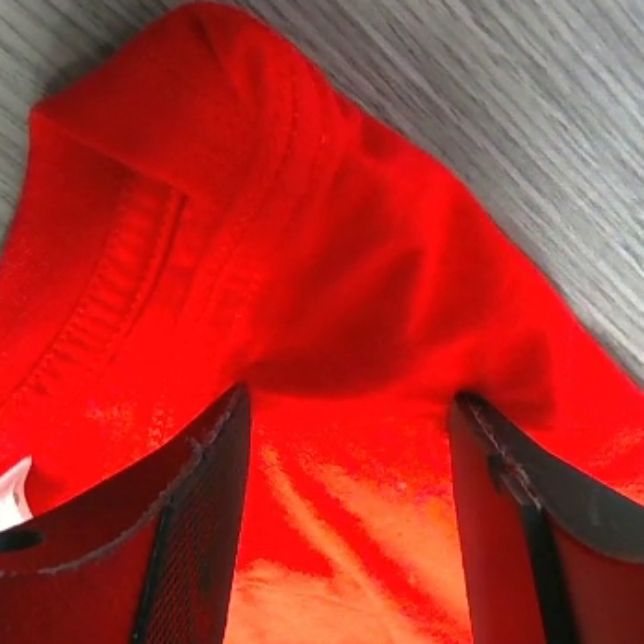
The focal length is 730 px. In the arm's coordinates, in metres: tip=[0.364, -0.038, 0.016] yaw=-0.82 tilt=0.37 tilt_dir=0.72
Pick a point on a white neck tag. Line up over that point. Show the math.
White neck tag: pixel (0, 511)
Where the gripper would land: (354, 410)
Gap right in the image ≈ -0.077 m
Gap up in the image ≈ -0.024 m
Image right, in the arm's axes = (cos(yaw), sin(yaw)) = (cos(-0.82), sin(-0.82)) = (0.682, -0.731)
Image up, in the arm's axes = (-sin(yaw), cos(yaw)) = (0.731, 0.682)
Move = gap right × image right + gap up × image up = -0.077 × (0.682, -0.731) + (-0.024) × (0.731, 0.682) = (-0.070, 0.040) m
Target = tip + move = (0.364, -0.038) + (-0.070, 0.040) = (0.294, 0.002) m
Distance to move = √((-0.070)² + 0.040²) = 0.081 m
Lined up before moving (within 0.02 m)? 0.081 ≥ 0.02, so no
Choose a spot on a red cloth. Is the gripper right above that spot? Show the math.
Red cloth: pixel (223, 225)
Where the gripper would land: (354, 410)
Gap right in the image ≈ -0.023 m
Gap up in the image ≈ 0.041 m
Image right, in the arm's axes = (cos(yaw), sin(yaw)) = (cos(-0.82), sin(-0.82)) = (0.682, -0.731)
Image up, in the arm's axes = (-sin(yaw), cos(yaw)) = (0.731, 0.682)
Move = gap right × image right + gap up × image up = -0.023 × (0.682, -0.731) + 0.041 × (0.731, 0.682) = (0.014, 0.045) m
Target = tip + move = (0.364, -0.038) + (0.014, 0.045) = (0.378, 0.007) m
Distance to move = √(0.014² + 0.045²) = 0.047 m
Lined up (within 0.02 m)? 0.047 ≥ 0.02, so no
